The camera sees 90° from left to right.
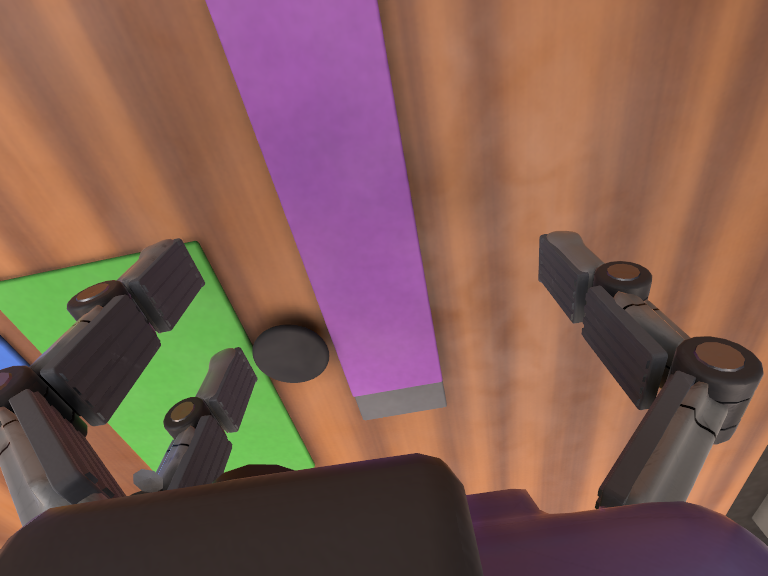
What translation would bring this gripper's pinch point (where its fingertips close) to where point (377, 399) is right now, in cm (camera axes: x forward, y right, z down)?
(10.4, -0.1, 7.5)

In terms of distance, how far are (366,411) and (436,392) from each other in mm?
50

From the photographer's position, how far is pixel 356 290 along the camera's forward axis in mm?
205

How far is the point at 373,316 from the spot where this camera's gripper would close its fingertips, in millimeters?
63

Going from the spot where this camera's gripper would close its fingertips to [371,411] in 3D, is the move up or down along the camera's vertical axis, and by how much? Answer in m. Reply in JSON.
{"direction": "down", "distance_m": 0.086}

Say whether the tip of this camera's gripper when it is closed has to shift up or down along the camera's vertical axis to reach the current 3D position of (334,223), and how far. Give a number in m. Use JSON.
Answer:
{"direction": "up", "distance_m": 0.031}

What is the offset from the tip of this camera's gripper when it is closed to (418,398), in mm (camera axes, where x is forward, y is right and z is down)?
(105, 26, 75)

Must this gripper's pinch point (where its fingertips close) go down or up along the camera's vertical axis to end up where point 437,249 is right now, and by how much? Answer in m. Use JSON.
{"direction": "up", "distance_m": 0.020}

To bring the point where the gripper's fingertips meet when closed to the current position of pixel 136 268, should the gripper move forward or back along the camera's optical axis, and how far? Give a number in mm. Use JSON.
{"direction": "back", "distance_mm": 34}

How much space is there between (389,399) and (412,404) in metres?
0.017

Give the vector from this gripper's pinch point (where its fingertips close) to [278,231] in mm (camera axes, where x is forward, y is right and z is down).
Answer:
(37, -50, -28)

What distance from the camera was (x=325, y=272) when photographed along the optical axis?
198 millimetres

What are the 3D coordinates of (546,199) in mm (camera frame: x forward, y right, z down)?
(187, 80, -43)

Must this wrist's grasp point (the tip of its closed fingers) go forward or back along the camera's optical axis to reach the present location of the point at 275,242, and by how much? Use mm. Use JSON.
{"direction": "forward", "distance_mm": 40}

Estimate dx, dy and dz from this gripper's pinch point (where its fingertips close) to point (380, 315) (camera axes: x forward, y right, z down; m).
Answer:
(0.061, 0.001, 0.016)

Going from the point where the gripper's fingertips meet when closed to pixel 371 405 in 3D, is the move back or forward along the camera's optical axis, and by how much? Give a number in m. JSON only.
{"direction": "forward", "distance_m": 0.107}

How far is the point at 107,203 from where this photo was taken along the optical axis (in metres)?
0.180

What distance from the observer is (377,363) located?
9.26 inches

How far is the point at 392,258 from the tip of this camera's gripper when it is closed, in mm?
44
